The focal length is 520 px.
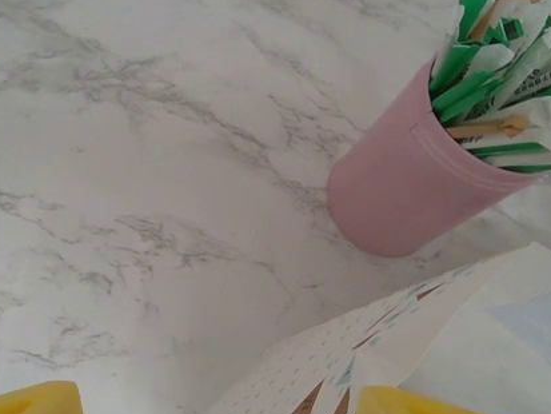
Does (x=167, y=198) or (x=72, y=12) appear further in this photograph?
(x=72, y=12)

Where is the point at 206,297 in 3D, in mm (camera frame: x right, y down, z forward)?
(-54, 70, 400)

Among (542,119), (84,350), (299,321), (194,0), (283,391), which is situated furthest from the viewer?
(194,0)

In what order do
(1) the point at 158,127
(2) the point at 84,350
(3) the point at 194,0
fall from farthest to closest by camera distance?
(3) the point at 194,0 > (1) the point at 158,127 > (2) the point at 84,350

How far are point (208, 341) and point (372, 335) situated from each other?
0.238 meters

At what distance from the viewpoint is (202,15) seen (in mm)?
505

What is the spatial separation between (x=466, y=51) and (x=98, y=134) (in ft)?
0.929

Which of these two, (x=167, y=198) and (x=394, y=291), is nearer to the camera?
(x=167, y=198)

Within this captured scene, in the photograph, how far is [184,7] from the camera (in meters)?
0.503

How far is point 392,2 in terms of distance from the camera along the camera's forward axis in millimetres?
586

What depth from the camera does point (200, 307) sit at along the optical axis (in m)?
0.395

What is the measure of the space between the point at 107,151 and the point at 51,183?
53 millimetres

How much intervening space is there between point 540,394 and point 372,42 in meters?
0.413

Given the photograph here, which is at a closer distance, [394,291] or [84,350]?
[84,350]

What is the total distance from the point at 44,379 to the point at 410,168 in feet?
0.951

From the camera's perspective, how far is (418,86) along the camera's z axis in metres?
0.343

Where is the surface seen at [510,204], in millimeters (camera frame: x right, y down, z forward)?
(223, -1, 526)

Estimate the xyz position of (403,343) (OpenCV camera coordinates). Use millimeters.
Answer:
(36, 39, 150)

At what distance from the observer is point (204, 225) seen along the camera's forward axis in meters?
0.423

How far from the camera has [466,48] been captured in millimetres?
279

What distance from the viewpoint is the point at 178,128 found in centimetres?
45.0

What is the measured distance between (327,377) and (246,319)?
229 millimetres

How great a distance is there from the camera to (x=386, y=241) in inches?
17.21
